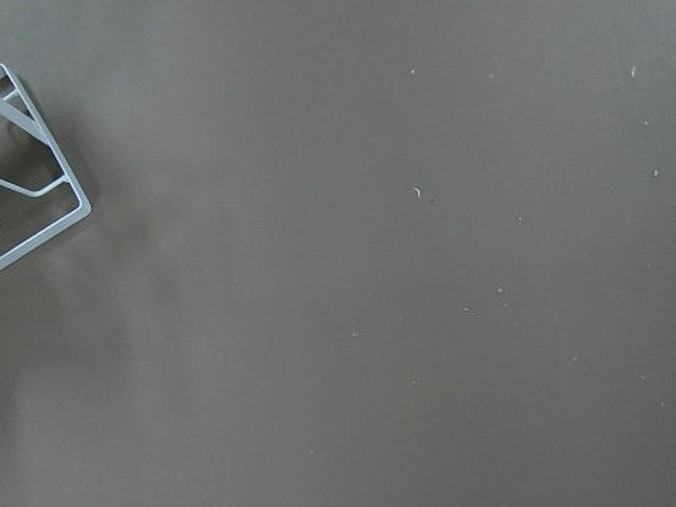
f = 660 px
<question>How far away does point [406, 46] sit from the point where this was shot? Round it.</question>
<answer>Point [406, 46] sits about 18 inches away.</answer>
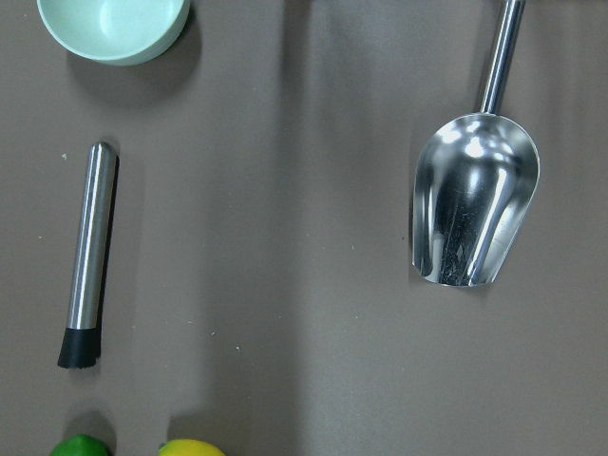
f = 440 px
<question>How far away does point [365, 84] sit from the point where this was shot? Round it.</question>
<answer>Point [365, 84] sits about 16 inches away.</answer>
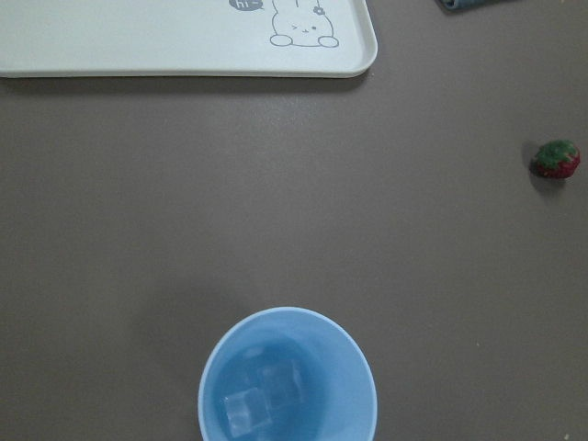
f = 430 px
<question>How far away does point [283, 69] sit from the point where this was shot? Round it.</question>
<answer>Point [283, 69] sits about 13 inches away.</answer>
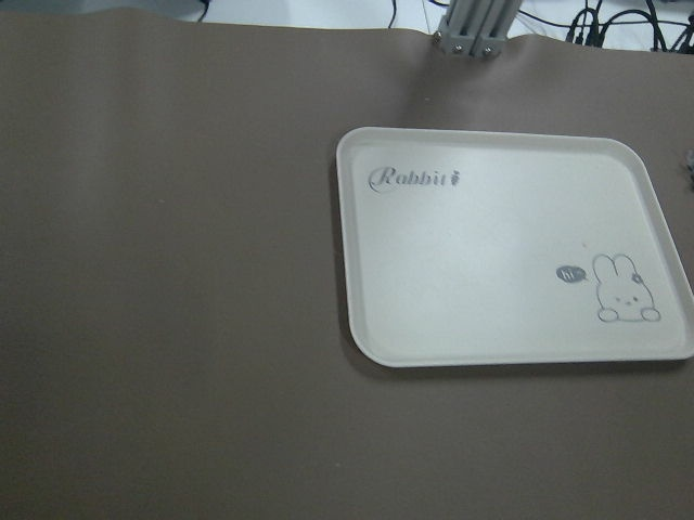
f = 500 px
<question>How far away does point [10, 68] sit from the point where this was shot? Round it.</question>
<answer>Point [10, 68] sits about 20 inches away.</answer>
